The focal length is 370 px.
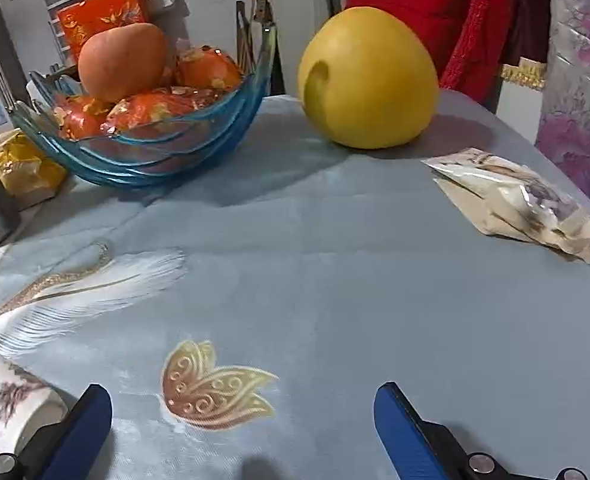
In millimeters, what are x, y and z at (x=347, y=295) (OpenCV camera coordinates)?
(28, 29, 191)

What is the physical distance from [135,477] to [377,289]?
151 mm

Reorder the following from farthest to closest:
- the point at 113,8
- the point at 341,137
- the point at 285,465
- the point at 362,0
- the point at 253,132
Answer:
1. the point at 113,8
2. the point at 362,0
3. the point at 253,132
4. the point at 341,137
5. the point at 285,465

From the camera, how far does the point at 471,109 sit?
0.406 meters

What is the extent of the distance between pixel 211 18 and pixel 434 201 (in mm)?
2129

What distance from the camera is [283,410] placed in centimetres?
14.3

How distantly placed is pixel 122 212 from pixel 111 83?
109mm

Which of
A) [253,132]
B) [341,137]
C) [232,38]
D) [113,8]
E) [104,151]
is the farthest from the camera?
[232,38]

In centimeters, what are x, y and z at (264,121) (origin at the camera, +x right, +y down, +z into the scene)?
(-3.1, -13.2, 39.3)

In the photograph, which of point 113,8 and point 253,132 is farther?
point 113,8

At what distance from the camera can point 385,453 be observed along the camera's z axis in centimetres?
12.5

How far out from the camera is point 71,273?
8.61 inches

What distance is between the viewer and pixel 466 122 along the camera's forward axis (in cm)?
37.0

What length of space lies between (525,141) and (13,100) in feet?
8.057

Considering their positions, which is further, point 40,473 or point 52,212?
point 52,212

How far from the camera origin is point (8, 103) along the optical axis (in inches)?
62.88

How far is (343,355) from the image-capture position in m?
0.163

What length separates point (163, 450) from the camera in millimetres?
129

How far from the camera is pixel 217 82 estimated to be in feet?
0.946

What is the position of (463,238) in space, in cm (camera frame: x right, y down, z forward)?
(10.8, -0.3, 21.9)

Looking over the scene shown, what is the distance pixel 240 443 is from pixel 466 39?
0.680m

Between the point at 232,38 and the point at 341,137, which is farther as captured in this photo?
the point at 232,38

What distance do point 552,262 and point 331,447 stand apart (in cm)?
18.4
